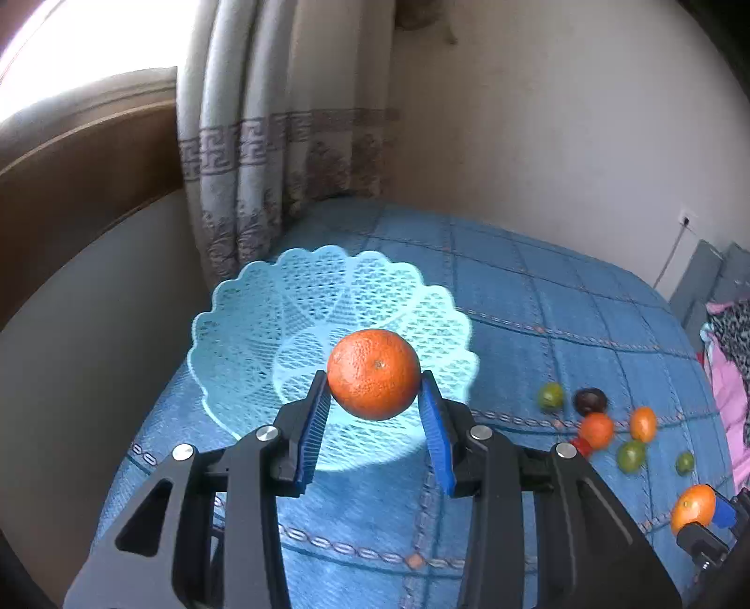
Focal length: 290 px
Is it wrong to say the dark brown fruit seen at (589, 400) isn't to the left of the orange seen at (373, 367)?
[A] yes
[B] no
[B] no
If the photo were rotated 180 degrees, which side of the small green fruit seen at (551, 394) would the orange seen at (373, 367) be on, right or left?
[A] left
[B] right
[B] right
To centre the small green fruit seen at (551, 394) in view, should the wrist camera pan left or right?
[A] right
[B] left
[A] right
